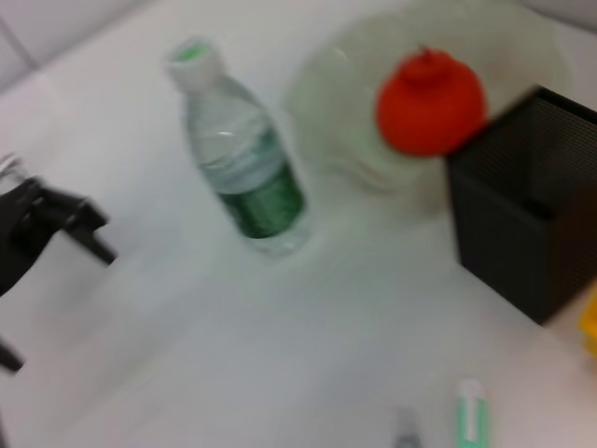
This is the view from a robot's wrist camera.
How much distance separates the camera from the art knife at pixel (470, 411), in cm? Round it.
Its depth is about 33 cm.
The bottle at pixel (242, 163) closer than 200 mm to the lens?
no
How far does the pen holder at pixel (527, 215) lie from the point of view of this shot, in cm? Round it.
Maybe 28 cm.
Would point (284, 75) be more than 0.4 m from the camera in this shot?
yes
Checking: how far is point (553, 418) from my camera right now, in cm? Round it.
Maybe 32 cm.
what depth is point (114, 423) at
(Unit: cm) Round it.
Estimated at 40 cm.
